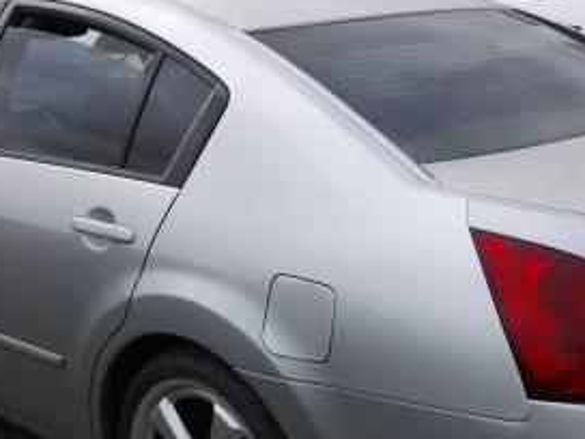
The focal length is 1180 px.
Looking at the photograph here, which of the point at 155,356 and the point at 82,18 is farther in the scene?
the point at 82,18

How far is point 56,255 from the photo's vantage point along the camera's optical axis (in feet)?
9.92

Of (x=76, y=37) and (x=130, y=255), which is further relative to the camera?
(x=76, y=37)

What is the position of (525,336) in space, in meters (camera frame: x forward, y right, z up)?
(2.15, 0.43, -0.22)

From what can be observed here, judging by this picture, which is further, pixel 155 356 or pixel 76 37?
pixel 76 37

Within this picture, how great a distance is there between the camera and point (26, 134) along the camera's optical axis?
333 centimetres

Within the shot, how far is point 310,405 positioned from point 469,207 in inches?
20.3

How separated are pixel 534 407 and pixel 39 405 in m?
1.60

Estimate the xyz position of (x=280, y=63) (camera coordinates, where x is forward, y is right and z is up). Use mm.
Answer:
(2812, -27, 366)

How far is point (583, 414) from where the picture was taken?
2.10 meters

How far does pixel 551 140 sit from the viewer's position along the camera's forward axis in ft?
9.28

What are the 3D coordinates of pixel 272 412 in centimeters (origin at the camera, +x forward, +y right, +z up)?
(249, -4, -41)

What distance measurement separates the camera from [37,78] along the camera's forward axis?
340 centimetres

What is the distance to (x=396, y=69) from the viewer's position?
9.68ft

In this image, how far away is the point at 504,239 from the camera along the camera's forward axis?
87.8 inches

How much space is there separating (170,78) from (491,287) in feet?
3.73

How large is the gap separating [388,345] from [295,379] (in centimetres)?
24

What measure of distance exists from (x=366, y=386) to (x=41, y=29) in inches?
66.6

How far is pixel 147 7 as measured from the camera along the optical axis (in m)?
3.15

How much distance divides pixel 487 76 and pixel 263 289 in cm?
96

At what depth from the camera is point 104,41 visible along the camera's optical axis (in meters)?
3.23
